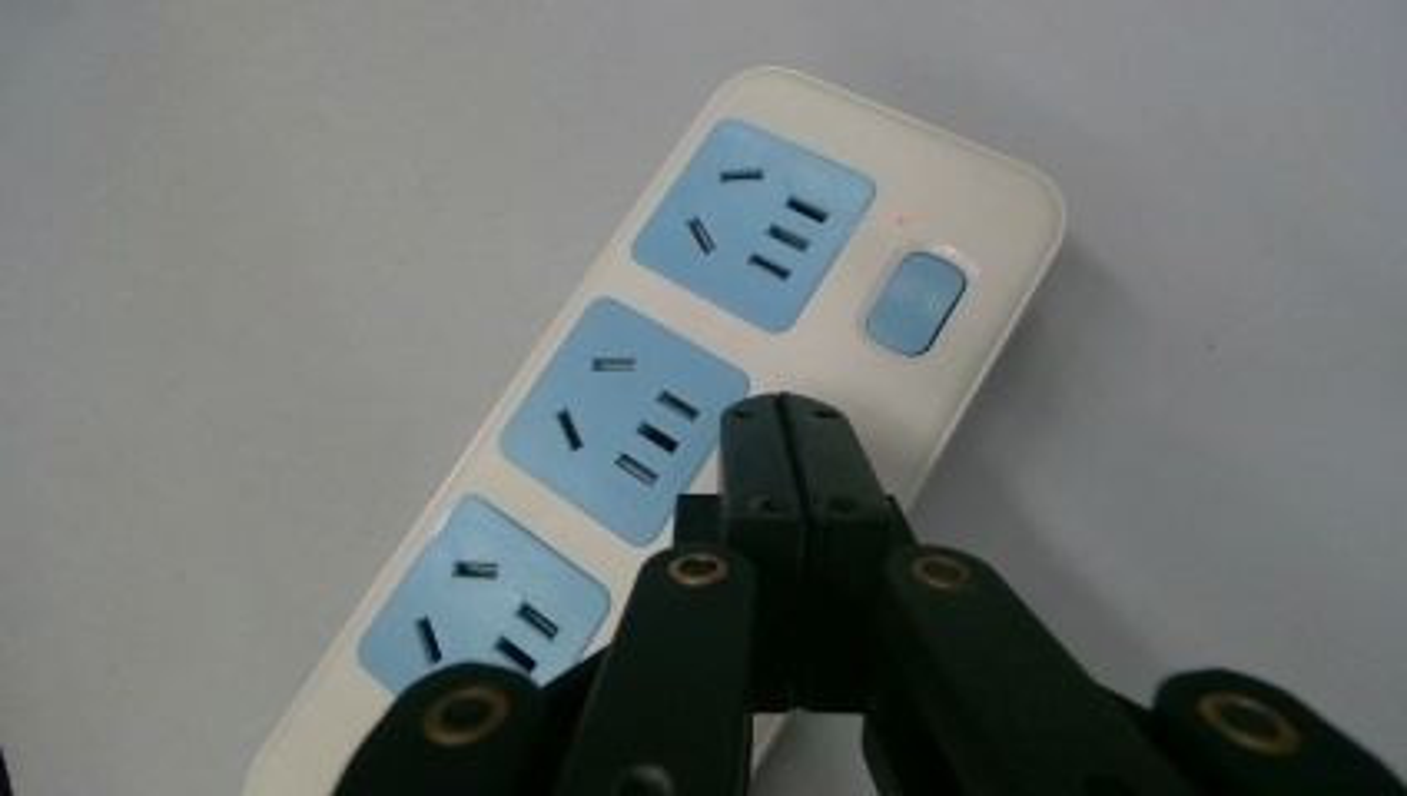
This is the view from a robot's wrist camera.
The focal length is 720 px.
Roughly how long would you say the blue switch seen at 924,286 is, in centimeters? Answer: 1.7 centimetres
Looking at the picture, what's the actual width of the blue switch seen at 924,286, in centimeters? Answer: 1.1 centimetres
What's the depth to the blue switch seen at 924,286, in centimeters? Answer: 12.0 centimetres
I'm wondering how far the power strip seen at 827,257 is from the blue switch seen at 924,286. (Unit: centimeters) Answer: 1.7 centimetres
